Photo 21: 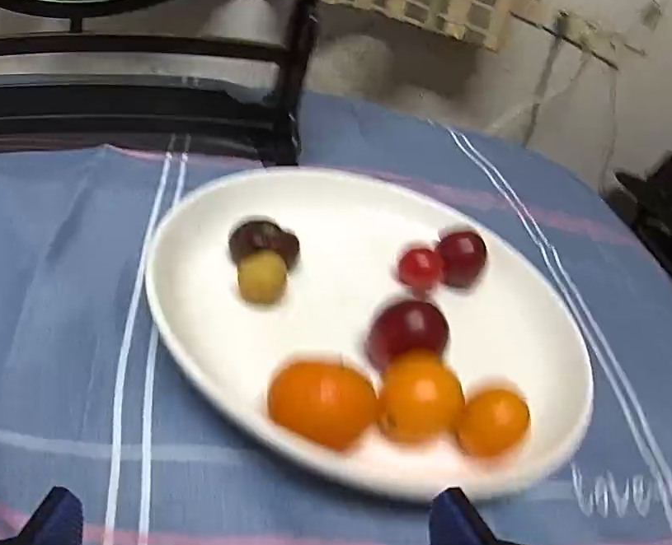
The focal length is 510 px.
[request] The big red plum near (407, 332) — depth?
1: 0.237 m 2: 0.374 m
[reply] 1
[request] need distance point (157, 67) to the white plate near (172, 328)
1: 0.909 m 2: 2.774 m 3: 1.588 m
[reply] 1
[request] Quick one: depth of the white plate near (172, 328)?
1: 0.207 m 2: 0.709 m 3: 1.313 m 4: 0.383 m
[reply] 1
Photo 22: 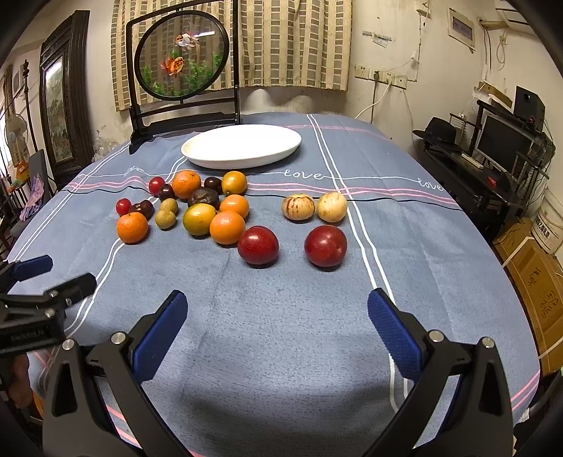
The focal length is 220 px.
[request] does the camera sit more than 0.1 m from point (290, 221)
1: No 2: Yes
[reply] 2
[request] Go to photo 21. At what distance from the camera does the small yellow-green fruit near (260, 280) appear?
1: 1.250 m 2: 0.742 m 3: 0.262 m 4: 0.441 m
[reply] 3
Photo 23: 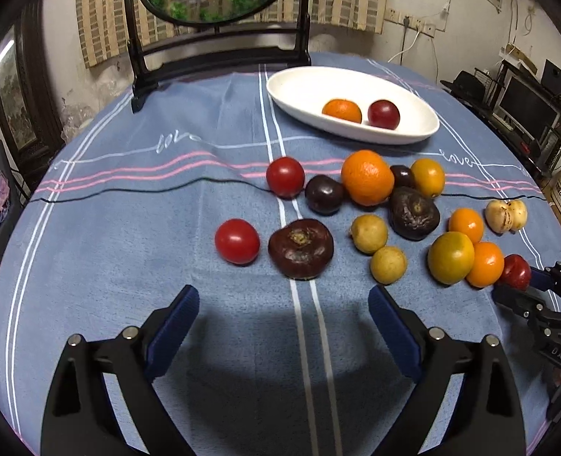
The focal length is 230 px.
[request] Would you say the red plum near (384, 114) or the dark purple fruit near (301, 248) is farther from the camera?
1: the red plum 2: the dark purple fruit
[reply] 1
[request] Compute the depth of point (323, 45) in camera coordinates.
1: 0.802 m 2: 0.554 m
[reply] 1
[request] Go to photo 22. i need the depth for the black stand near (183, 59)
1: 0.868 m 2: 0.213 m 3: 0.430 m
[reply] 3
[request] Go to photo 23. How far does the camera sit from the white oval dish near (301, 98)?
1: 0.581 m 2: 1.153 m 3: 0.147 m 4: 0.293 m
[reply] 4
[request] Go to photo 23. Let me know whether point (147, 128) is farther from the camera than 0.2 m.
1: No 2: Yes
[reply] 2
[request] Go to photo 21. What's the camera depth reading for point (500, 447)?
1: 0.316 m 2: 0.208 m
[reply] 2
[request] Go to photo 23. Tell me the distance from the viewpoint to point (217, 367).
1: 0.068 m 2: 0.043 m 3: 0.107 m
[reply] 3
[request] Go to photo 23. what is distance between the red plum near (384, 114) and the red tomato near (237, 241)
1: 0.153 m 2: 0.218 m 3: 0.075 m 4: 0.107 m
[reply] 2
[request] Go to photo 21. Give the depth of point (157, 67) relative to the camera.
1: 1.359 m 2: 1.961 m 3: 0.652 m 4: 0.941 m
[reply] 4
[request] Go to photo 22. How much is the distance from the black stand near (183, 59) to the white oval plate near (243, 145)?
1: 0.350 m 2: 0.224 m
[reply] 1
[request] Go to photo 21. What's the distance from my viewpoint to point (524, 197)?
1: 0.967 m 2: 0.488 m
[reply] 2
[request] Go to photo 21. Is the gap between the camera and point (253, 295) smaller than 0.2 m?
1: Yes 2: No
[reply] 2
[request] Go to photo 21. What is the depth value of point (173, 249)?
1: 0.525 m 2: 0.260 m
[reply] 2
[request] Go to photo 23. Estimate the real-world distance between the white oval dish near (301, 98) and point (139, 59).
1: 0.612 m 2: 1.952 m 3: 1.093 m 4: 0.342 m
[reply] 4
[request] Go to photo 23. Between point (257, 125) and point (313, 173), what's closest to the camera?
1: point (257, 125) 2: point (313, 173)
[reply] 2
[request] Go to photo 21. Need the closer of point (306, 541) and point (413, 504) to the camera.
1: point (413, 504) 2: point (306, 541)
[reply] 2
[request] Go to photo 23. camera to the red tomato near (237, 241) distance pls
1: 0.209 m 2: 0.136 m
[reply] 2
